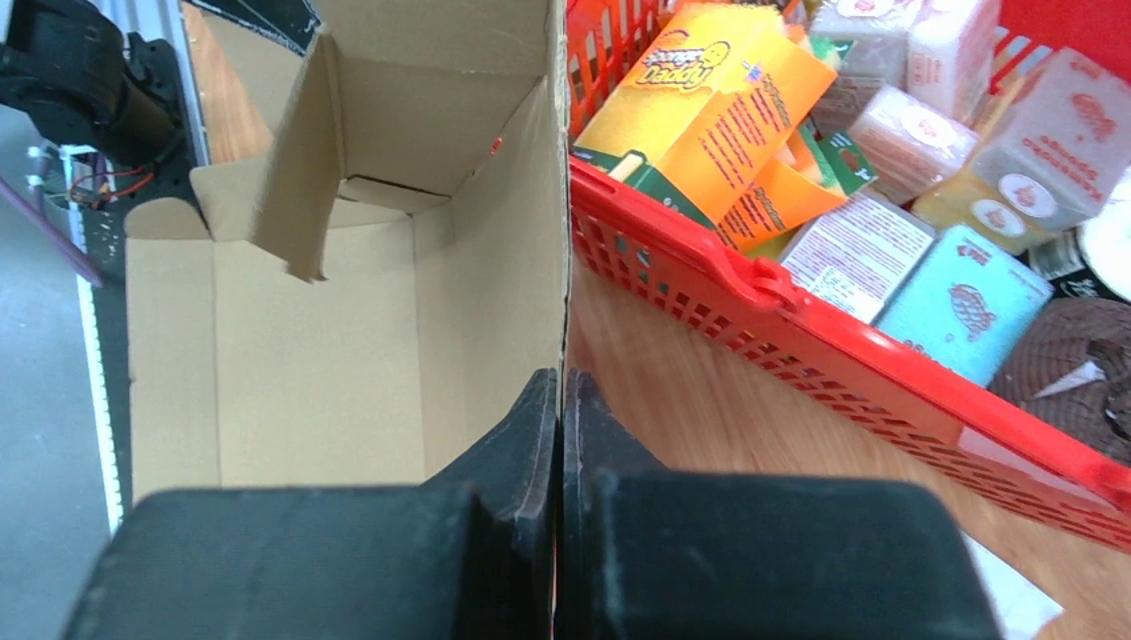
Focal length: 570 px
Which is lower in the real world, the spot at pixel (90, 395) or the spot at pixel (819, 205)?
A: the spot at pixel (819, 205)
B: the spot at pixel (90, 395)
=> B
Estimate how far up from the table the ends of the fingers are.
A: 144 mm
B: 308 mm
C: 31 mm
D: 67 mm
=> B
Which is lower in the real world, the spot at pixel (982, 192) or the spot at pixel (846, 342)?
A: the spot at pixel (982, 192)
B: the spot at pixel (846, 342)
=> A
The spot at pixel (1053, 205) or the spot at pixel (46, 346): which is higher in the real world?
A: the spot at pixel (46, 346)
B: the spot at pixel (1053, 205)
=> B
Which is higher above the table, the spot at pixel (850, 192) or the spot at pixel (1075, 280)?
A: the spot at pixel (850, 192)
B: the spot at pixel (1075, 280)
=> A
